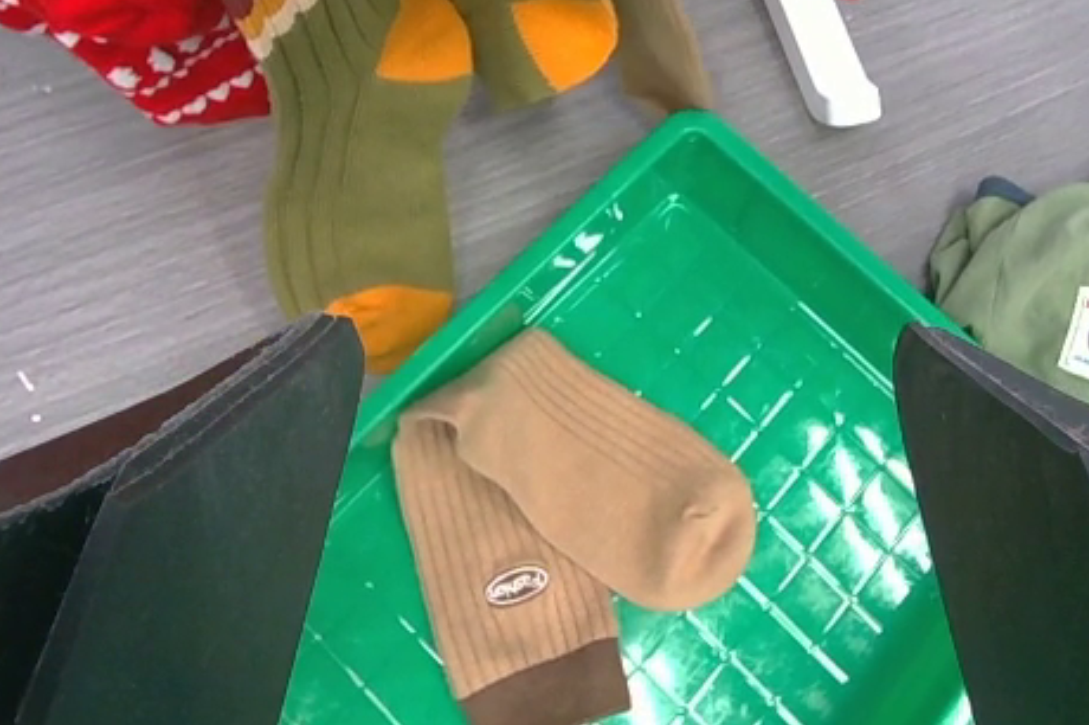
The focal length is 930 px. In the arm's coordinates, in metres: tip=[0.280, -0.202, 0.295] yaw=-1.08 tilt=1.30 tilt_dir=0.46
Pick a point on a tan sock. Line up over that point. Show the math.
Tan sock: pixel (607, 472)
Where the gripper would land: (567, 528)
Error right in the image: about 0.016 m
Error up in the image: about 0.024 m
Image right, in the arm's axes = (cos(yaw), sin(yaw)) = (cos(-1.08), sin(-1.08)) = (0.471, -0.882)
Image up, in the arm's axes = (-sin(yaw), cos(yaw)) = (0.882, 0.471)
Move = error right * image right + error up * image up = 0.016 * (0.471, -0.882) + 0.024 * (0.882, 0.471) = (0.029, -0.003) m
New position = tip + move = (0.280, -0.202) + (0.029, -0.003) = (0.309, -0.205) m
Length of the move = sqrt(0.029^2 + (-0.003)^2) = 0.029 m
Already lined up (within 0.02 m)? 0.029 >= 0.02, so no
